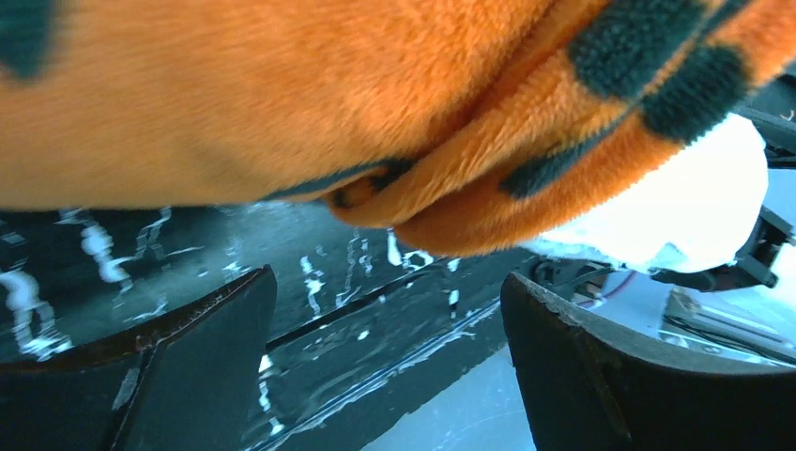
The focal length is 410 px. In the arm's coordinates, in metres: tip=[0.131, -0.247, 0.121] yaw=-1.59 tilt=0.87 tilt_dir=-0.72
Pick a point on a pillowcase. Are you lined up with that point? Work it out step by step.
Pillowcase: pixel (451, 201)
Going straight down, the gripper lands at: (271, 221)
Offset right in the image ≈ -0.016 m (measured parallel to the ground, though from here the point appears right of the landing spot)
Offset up in the image ≈ 0.038 m
Image right, in the arm's axes = (cos(yaw), sin(yaw)) = (cos(-1.59), sin(-1.59)) = (-0.019, -1.000)
Image up, in the arm's axes = (-sin(yaw), cos(yaw)) = (1.000, -0.019)
Move = offset right × image right + offset up × image up = -0.016 × (-0.019, -1.000) + 0.038 × (1.000, -0.019) = (0.038, 0.015) m
Goal = tip + move = (0.131, -0.247) + (0.038, 0.015) = (0.169, -0.232) m
Length of the move = √(0.038² + 0.015²) = 0.041 m
Lined up (within 0.02 m)? 0.041 ≥ 0.02, so no
